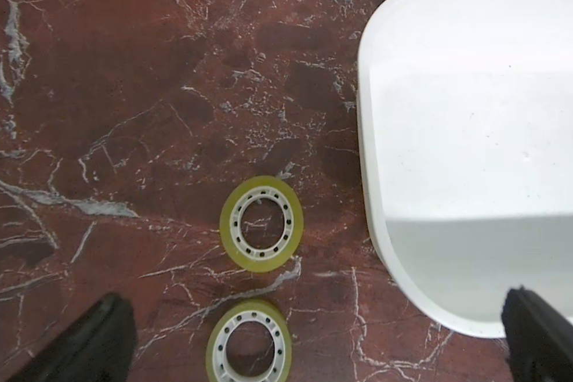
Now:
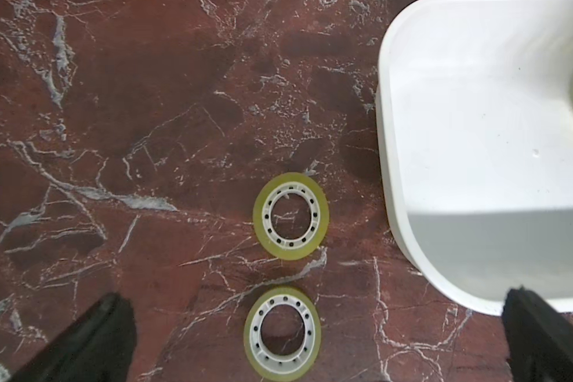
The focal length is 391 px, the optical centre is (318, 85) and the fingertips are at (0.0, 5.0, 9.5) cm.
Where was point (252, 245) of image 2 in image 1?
[219, 255]
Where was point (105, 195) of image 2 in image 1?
[57, 200]
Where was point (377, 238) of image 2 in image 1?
[356, 247]
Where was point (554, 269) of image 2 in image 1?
[545, 280]
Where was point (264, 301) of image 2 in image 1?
[231, 317]
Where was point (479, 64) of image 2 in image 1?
[467, 60]
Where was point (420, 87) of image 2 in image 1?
[404, 84]
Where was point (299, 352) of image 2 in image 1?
[268, 374]
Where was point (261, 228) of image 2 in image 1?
[229, 237]
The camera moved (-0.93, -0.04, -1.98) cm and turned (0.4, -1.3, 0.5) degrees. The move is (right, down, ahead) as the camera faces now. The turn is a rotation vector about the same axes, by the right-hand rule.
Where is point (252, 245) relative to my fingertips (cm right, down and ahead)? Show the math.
Same point in image 1: (219, 255)
Lens distortion: small
Corrected for the turn = (219, 255) rotated by (-0.4, 1.3, -0.5) degrees = (230, 258)
Disparity in x = 230 - 252 = -22 px
Pixels from centre = 230 - 318 = -88 px
Depth = (focal length * move right - pixels from centre * move ahead) / disparity = (391 * (-0.93) - (-88) * (-1.98)) / (-22) = (-363.63 - 174.24) / (-22) = -537.87 / (-22) = 24.4 cm
Right of the camera: about -4.1 cm
Down from the camera: about 9.4 cm
Offset = (right, down, depth) - fingertips = (-4.1, 9.4, 24.4) - (0.0, 5.0, 9.5) = (-4.1, 4.4, 14.9) cm
Between the fingers? no
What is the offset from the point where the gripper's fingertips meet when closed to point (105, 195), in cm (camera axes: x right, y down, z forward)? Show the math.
Same point in image 1: (57, 200)
Lens distortion: small
Corrected for the turn = (57, 200) rotated by (-0.4, 1.3, -0.5) degrees = (70, 203)
Disparity in x = 70 - 105 = -35 px
Pixels from centre = 70 - 318 = -248 px
Depth = (focal length * move right - pixels from centre * move ahead) / disparity = (391 * (-0.93) - (-248) * (-1.98)) / (-35) = (-363.63 - 491.04) / (-35) = -854.67 / (-35) = 24.4 cm
Right of the camera: about -13.3 cm
Down from the camera: about 6.4 cm
Offset = (right, down, depth) - fingertips = (-13.3, 6.4, 24.4) - (0.0, 5.0, 9.5) = (-13.3, 1.4, 14.9) cm
Between the fingers? no
